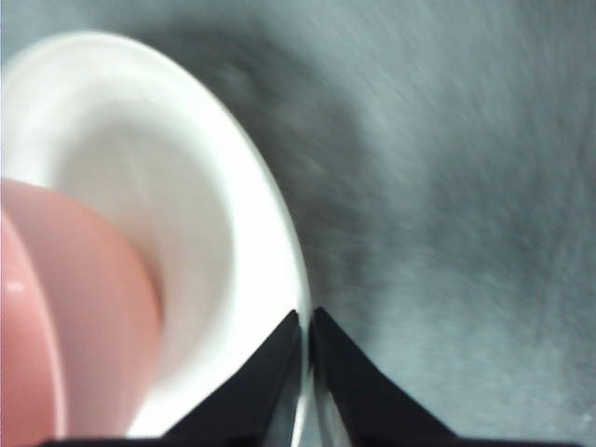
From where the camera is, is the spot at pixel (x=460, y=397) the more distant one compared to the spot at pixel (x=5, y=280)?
no
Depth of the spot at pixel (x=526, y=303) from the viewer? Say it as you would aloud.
thirteen centimetres
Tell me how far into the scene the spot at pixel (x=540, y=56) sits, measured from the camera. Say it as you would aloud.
thirteen centimetres
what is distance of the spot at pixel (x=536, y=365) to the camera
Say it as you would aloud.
thirteen centimetres
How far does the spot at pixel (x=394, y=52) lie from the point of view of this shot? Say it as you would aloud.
fourteen centimetres
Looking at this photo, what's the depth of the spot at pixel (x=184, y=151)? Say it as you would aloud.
fourteen centimetres
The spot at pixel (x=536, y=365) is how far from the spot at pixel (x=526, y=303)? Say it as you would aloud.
two centimetres
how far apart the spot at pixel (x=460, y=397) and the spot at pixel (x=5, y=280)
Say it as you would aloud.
eighteen centimetres
